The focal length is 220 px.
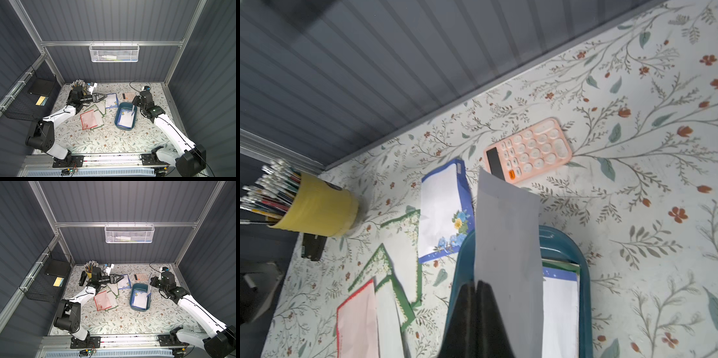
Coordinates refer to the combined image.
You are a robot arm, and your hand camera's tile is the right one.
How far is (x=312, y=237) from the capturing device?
58.3 centimetres

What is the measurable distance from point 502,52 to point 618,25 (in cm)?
22.0

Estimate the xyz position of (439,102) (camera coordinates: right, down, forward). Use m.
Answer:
(-0.108, -0.193, 0.581)

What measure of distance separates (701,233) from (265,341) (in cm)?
93.1

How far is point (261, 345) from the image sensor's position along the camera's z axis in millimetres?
571

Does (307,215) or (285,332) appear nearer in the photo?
(307,215)

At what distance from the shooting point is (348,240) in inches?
21.65

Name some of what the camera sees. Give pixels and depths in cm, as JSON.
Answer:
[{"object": "pencil cup", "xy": [321, 209], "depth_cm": 45.7}]

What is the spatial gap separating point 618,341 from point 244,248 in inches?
33.57

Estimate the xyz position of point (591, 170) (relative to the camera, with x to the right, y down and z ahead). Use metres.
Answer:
(0.168, -0.013, 0.327)

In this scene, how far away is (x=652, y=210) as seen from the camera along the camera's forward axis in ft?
0.900

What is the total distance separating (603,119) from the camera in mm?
345

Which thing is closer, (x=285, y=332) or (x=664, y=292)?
(x=664, y=292)

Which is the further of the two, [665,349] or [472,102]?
[472,102]

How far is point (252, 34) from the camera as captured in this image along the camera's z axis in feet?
1.334

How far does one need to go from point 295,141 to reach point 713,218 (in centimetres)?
94.4

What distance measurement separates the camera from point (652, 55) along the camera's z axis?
13.48 inches

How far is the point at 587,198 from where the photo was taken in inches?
12.45
